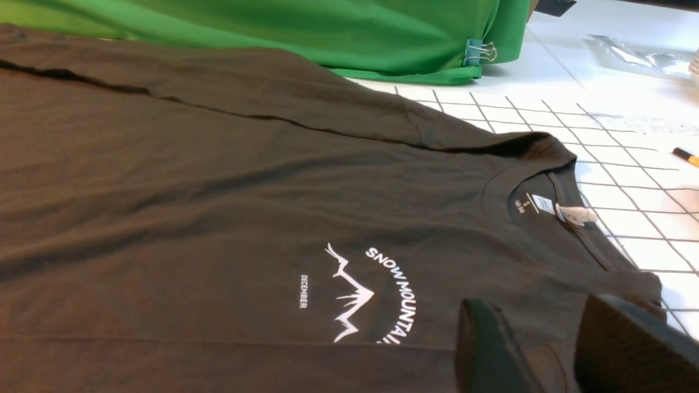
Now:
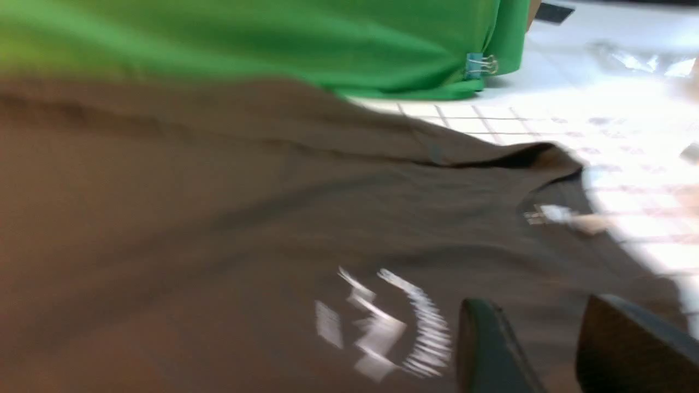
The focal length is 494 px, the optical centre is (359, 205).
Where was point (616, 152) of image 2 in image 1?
[609, 147]
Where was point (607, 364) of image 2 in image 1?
on the gripper
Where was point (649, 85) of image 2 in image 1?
[645, 85]
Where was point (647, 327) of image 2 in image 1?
on the gripper
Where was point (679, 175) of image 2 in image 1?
[670, 175]
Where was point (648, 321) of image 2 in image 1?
on the gripper
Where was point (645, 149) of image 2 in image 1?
[638, 147]
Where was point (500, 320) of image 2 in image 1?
on the gripper
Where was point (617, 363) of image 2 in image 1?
on the gripper
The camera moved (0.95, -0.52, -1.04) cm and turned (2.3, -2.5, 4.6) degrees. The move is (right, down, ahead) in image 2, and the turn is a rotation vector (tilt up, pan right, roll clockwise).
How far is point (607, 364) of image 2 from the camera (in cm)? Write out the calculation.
In image 1: it moves with the camera, so can't triangulate
Depth by eye ≈ 9.9 cm
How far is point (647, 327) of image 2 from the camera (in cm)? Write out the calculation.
In image 1: it moves with the camera, so can't triangulate
Depth by eye ≈ 9.2 cm
